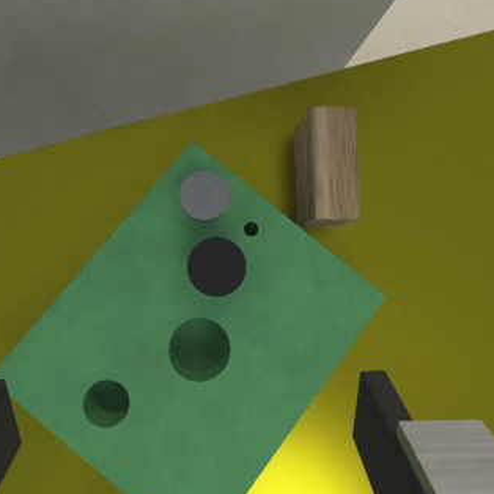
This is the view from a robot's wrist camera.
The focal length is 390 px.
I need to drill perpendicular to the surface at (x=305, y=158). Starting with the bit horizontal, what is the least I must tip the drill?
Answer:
1 deg.
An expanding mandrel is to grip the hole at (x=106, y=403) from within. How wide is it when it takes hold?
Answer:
3 cm.
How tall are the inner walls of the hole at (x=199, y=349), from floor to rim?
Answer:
3 cm.
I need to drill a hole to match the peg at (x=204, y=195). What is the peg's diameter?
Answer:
4 cm.
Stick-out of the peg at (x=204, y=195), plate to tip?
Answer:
1 cm.
